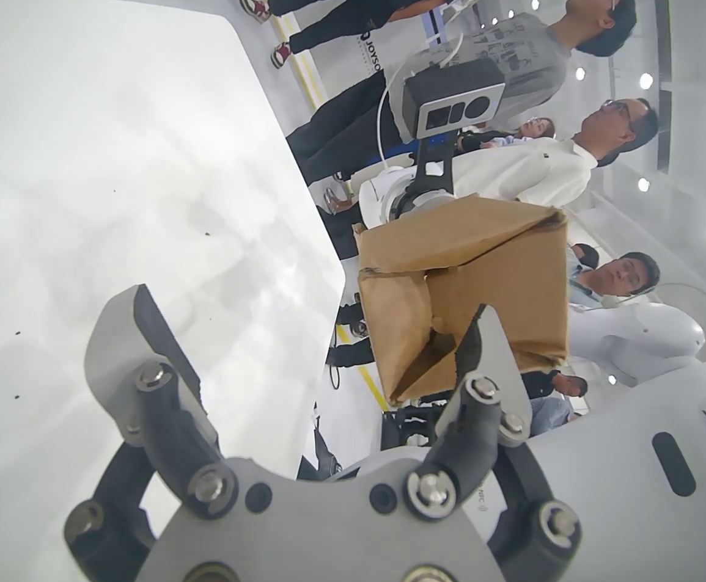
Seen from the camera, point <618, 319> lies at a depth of 49.0 centimetres.
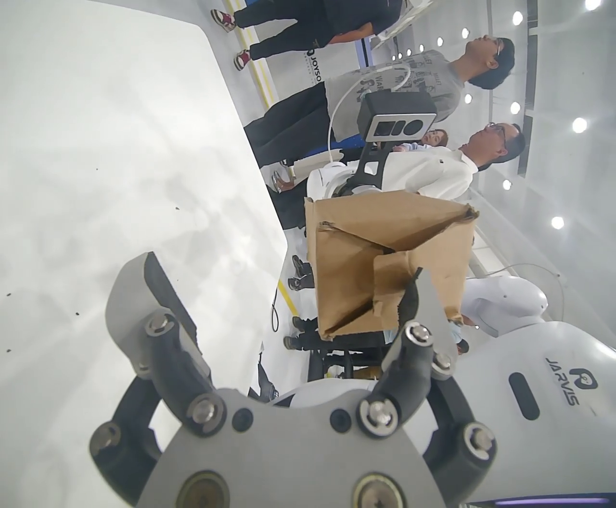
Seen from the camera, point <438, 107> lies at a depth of 112.3 centimetres.
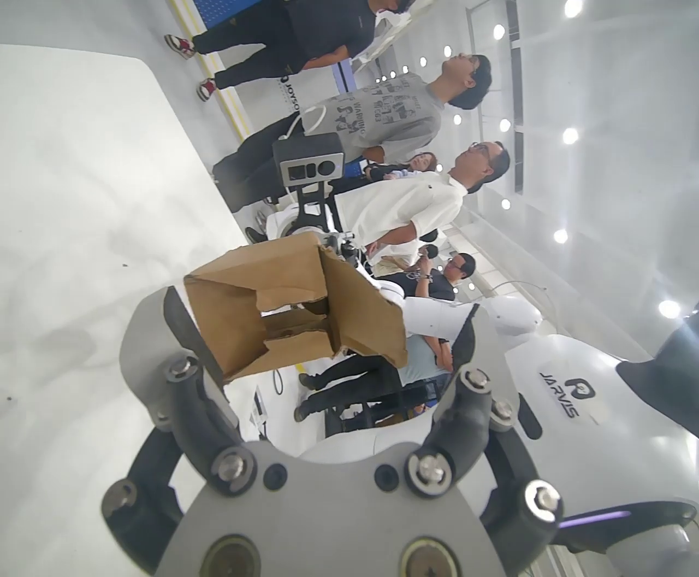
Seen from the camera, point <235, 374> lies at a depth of 17.2 centimetres.
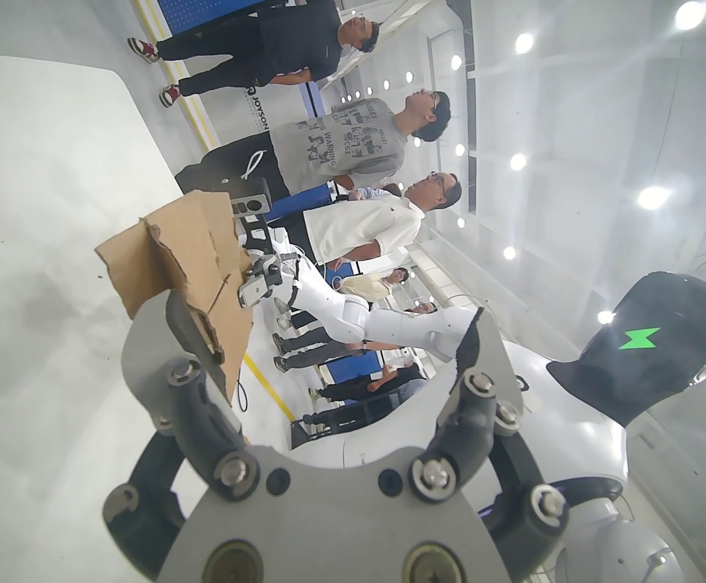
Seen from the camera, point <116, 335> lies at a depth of 32.4 centimetres.
